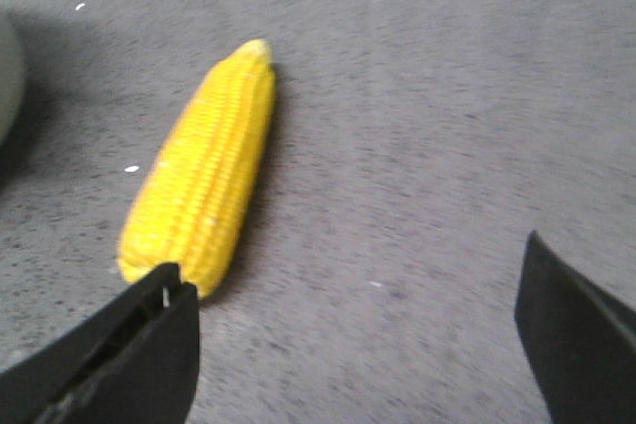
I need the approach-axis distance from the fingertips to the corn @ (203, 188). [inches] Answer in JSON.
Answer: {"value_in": 5.5}
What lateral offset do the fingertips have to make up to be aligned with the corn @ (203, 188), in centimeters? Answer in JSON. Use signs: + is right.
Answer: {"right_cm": -7.1}
